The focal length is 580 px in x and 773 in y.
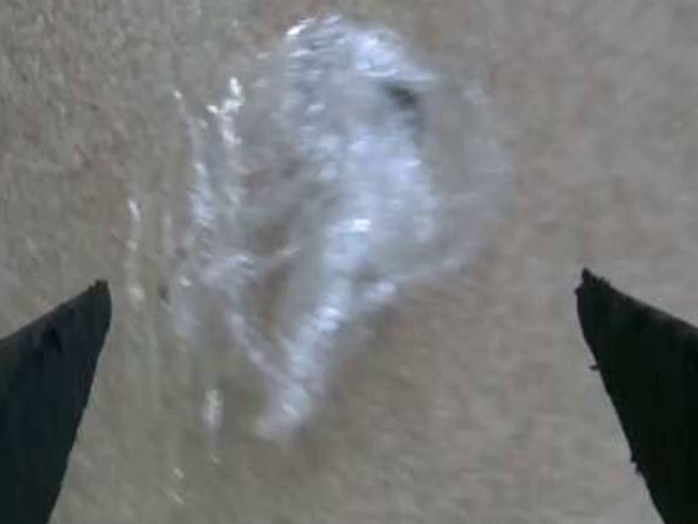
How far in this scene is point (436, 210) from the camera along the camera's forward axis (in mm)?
223

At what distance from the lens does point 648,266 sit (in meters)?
0.26

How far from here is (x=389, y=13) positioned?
0.22m

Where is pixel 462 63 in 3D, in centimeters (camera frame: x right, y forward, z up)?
(4.4, 23.2, 5.8)

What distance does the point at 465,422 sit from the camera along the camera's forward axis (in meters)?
0.22

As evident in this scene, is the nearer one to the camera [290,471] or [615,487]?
[290,471]

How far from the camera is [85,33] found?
0.614 feet

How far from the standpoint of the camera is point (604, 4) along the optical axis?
258 millimetres

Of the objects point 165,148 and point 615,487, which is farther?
point 615,487

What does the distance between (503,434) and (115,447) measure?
0.14 metres

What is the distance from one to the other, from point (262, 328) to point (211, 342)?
0.71 inches

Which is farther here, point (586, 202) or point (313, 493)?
point (586, 202)

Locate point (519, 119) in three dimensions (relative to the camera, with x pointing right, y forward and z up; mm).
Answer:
(68, 239, 43)

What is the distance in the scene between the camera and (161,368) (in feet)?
0.61

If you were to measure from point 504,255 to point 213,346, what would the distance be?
4.58 inches

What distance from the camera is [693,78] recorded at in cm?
27.3

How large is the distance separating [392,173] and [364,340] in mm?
48
